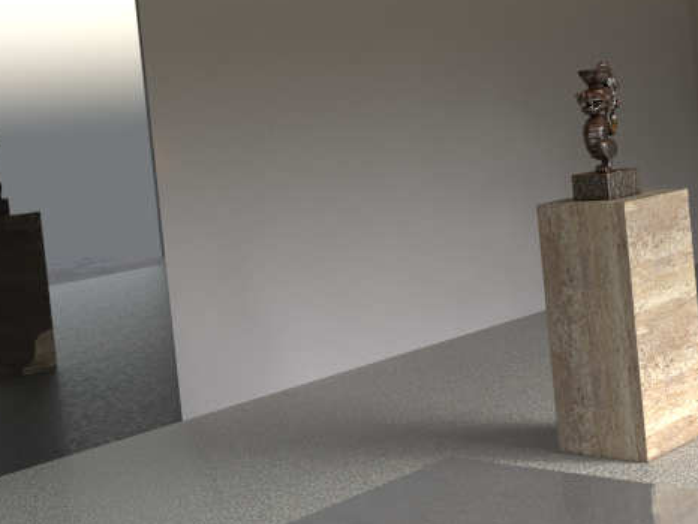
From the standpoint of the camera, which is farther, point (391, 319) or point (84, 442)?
point (391, 319)

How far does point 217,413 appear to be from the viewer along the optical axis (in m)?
4.72

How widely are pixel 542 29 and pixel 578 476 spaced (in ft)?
10.3

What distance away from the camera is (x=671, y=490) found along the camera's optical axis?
3270 millimetres

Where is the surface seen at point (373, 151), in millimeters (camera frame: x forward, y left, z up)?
(5333, -100, 443)

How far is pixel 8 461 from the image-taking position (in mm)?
4207

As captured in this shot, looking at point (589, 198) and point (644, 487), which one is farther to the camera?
point (589, 198)

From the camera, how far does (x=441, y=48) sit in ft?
18.4

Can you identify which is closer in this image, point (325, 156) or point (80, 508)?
point (80, 508)

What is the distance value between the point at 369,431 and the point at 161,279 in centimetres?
93

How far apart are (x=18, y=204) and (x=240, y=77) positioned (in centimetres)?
101

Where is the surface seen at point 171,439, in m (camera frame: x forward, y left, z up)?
(4.42, 0.57, -0.57)

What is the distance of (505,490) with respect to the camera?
11.3 ft

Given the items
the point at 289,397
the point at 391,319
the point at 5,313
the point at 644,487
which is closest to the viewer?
the point at 644,487

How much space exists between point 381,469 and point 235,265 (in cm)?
131

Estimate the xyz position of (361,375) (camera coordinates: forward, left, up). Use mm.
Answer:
(5119, -52, -428)

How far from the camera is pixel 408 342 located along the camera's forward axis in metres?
5.48

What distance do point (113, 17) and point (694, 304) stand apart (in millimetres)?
2127

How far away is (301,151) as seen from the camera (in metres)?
5.05

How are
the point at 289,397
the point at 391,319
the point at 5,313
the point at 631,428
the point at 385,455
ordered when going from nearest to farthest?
the point at 631,428 → the point at 385,455 → the point at 5,313 → the point at 289,397 → the point at 391,319

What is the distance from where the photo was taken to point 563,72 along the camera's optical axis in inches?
246

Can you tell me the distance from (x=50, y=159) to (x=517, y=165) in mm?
2424

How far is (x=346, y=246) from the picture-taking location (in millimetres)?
5230
